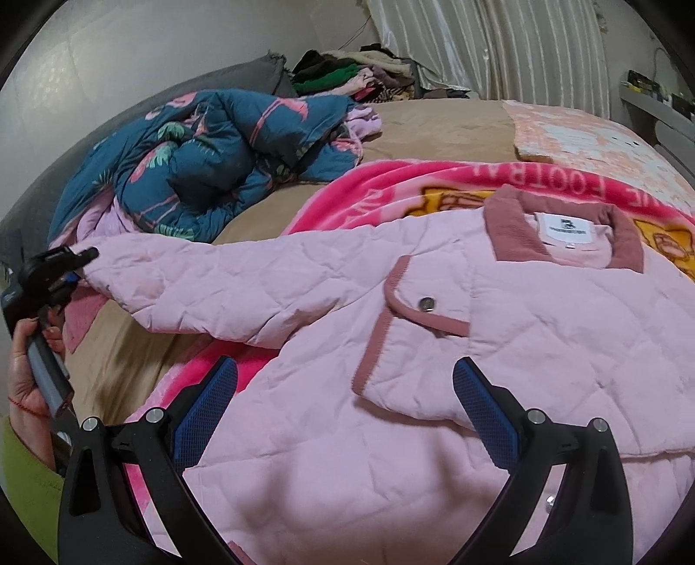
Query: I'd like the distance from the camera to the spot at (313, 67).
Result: 1.424 m
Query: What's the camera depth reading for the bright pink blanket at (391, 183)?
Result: 0.462 m
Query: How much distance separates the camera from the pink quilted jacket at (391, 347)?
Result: 0.189 m
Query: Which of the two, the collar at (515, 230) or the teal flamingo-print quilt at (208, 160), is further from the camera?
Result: The teal flamingo-print quilt
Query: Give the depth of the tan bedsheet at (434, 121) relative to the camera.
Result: 0.803 m
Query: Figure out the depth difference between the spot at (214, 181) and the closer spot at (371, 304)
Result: 0.324 m
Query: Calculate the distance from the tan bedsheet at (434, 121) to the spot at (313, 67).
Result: 1.273 m
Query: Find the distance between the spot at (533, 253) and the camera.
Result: 0.230 m
